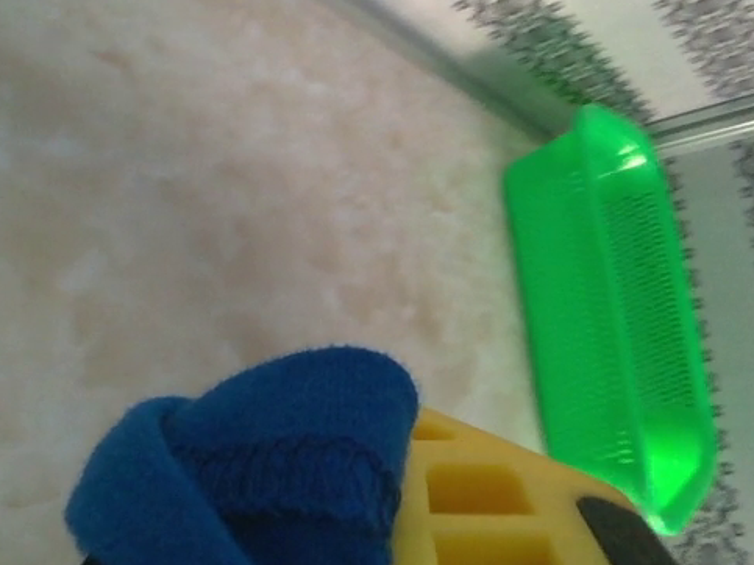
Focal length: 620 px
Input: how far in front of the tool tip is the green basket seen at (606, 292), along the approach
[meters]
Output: 0.35 m.
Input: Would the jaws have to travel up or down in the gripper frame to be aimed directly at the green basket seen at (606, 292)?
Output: Down.
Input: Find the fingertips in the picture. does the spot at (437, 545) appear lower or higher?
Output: Lower.
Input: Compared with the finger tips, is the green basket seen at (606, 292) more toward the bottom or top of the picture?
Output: Top.
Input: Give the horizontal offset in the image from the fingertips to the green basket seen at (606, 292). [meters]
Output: 0.18 m to the right.
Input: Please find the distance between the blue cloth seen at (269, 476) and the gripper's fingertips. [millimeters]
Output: 34 mm.
